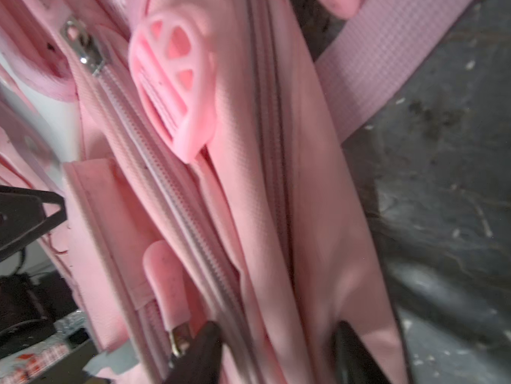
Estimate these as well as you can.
> Because of the metal zip slider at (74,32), which side of the frame is the safe lane, right or left?
Right
> Sliding the metal zip slider straight sideways out of the frame, which way is the longer trip, right or left?
Right
